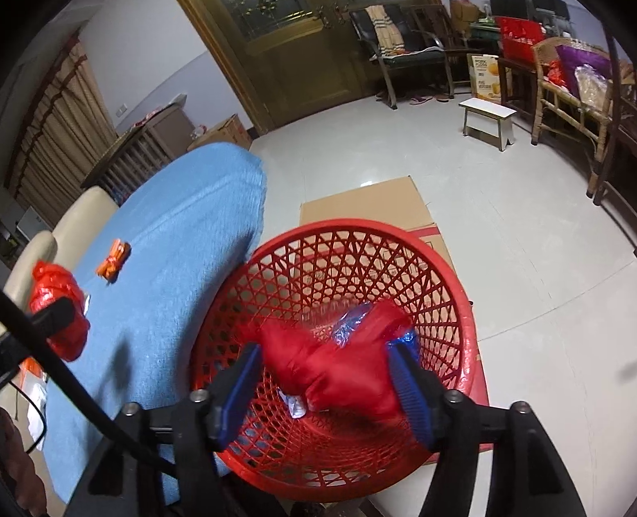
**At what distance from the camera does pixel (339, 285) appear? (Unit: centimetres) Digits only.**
29.3

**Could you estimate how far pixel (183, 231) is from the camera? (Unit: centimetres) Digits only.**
26.5

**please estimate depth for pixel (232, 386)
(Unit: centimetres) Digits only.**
8.1

